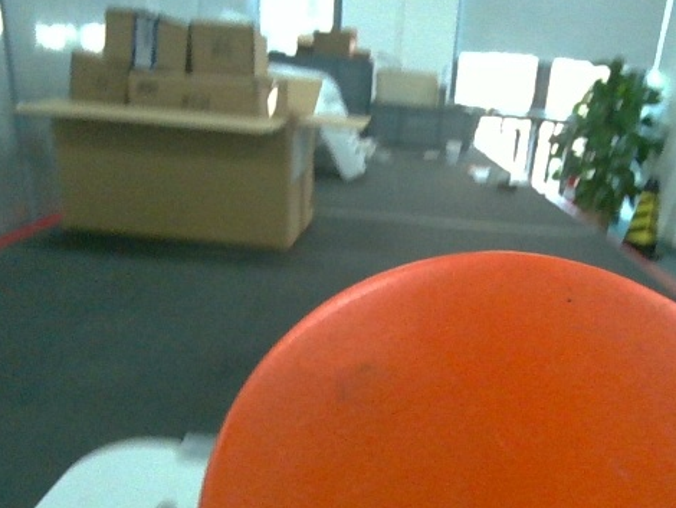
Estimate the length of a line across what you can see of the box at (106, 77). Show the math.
True size ≈ 11.0 cm
Endpoints: (71, 74), (127, 79)
Size in the image = √((127 - 71)² + (79 - 74)²) = 56 px
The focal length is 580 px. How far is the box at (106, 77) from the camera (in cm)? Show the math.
Depth = focal length × true size / size in the image = 580 × 11.0 / 56 = 113.9 cm
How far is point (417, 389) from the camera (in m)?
0.07
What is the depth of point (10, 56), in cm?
109.3
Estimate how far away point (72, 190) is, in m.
1.10
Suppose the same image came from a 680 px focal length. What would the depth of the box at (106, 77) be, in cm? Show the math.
Depth = focal length × true size / size in the image = 680 × 11.0 / 56 = 133.6 cm
